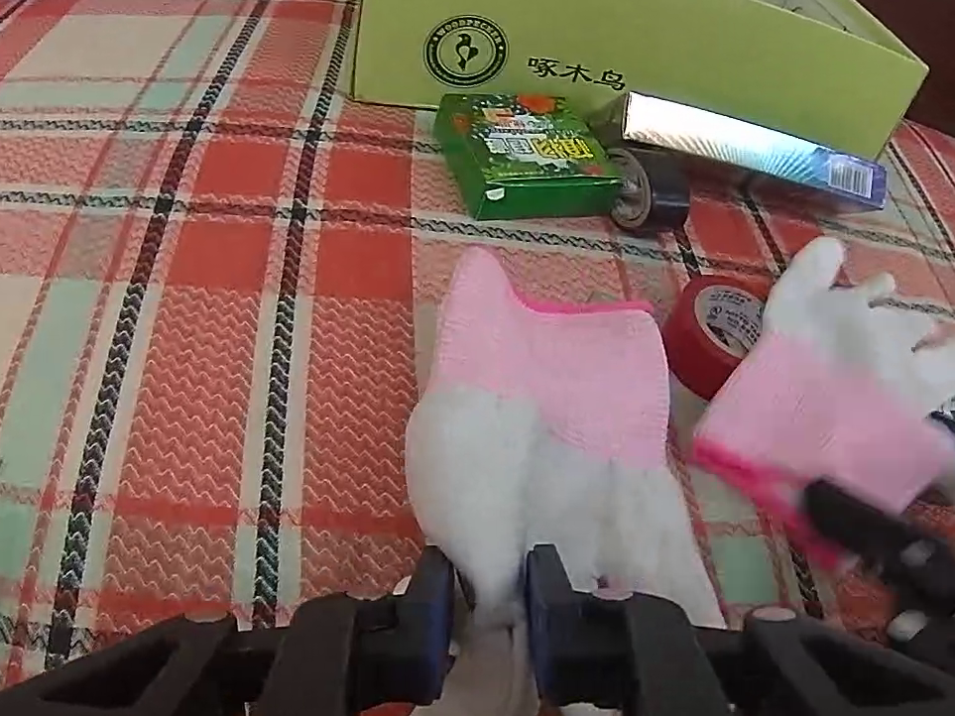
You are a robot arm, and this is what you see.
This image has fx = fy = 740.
<question>The green card pack at pixel x=529, y=155 stays put; if you carried the shiny long carton at pixel x=752, y=150 there, would you move it right or left across the image?</question>
<answer>left</answer>
<question>To reach the red tape roll at pixel x=717, y=333 in this image, which way should the green card pack at pixel x=529, y=155 go vertically?</question>
<answer>down</answer>
<question>To end up at the green card pack at pixel x=529, y=155, should the red tape roll at pixel x=717, y=333 be nudged left or right?</question>
<answer>left</answer>
<question>With the gripper camera view in mind, would the green card pack at pixel x=529, y=155 be wider than 2.6 centimetres? Write 1 for yes and 0 for no.</question>
<answer>1</answer>
<question>which way does the open lime-green shoebox at pixel x=633, y=41 move in the image to get to the red tape roll at pixel x=717, y=333, up or down?</question>
<answer>down</answer>
